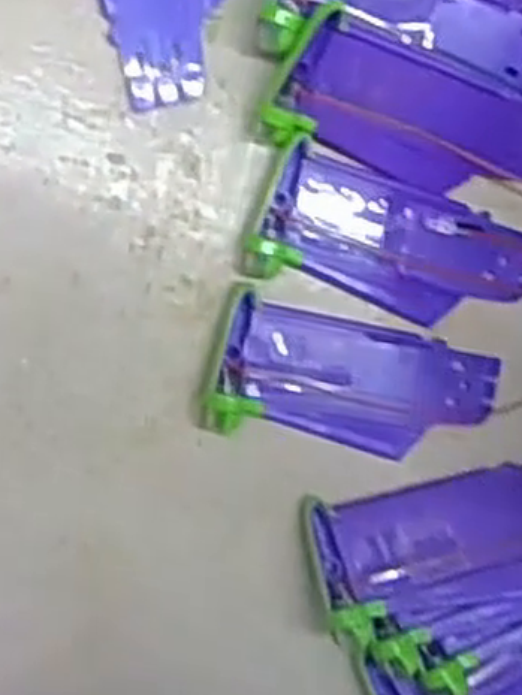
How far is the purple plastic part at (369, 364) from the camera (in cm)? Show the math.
Edges: (215, 338), (489, 415)
Real size ~ 8.7 cm
Size in pixels = sqrt((489 - 215)**2 + (415 - 338)**2) = 285 px
Focal length ~ 1110 px
Distance = focal length * real size / size in pixels = 1110 * 8.7 / 285 = 33.9 cm
